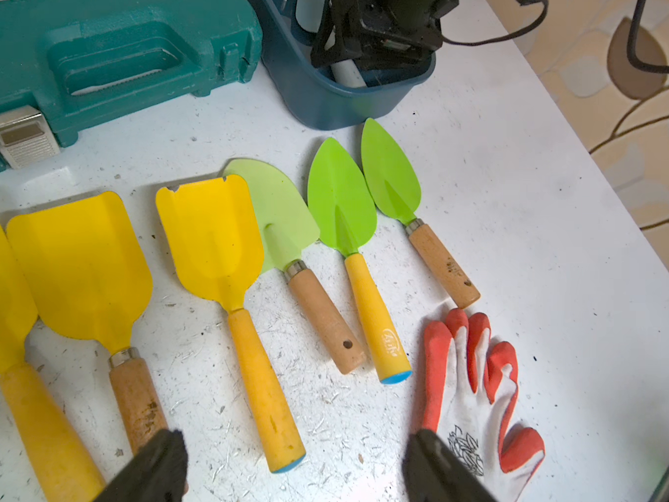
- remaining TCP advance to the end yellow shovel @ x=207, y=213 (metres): 0.18
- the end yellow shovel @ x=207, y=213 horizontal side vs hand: left
